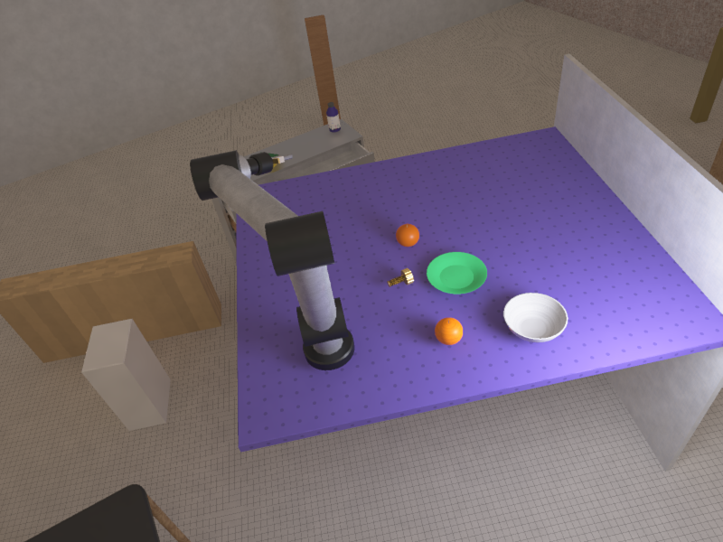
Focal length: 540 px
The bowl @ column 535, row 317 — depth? 4.9 feet.
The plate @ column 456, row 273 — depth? 5.4 feet.
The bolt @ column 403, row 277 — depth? 5.3 feet.
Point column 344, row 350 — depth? 4.7 feet.
